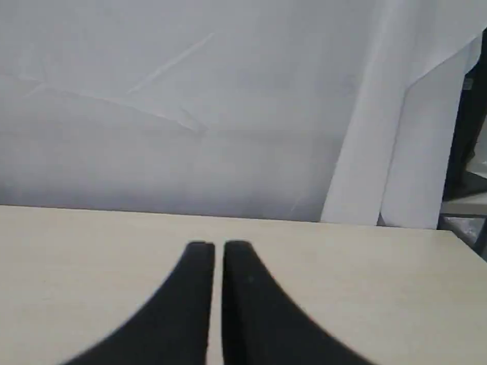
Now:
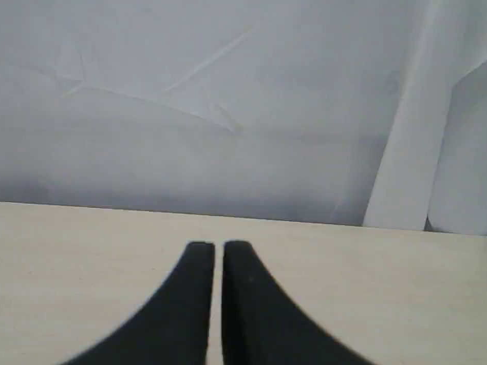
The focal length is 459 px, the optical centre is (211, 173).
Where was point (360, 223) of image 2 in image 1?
[318, 218]
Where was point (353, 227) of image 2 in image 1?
[312, 223]
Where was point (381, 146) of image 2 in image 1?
[338, 145]
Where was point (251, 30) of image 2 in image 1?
[213, 34]
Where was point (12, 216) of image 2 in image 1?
out of view
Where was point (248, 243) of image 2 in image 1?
on the gripper
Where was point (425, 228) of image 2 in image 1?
[378, 222]
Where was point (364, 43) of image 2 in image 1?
[322, 48]
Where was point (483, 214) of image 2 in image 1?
[431, 208]
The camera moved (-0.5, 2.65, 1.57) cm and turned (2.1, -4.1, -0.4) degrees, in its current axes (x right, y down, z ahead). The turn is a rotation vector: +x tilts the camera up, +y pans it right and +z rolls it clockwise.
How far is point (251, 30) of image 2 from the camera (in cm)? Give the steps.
In image 1: (213, 34)
Lens distortion: small
Corrected for the turn = (213, 34) rotated by (-2.1, 4.1, 0.4) degrees = (247, 52)
Parallax in y = 52 − 30 = 22 px
Pixels from centre = 52 − 173 = -121 px
Depth = (focal length × move down − pixels from centre × move ahead) / parallax = (459 × 2.65 − (-121) × 1.57) / 22 = (1216.35 − (-189.97)) / 22 = 1406.32 / 22 = 63.9 cm
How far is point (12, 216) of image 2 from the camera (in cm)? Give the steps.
In image 1: out of view, so can't triangulate
Estimated depth ≈ 64.8 cm
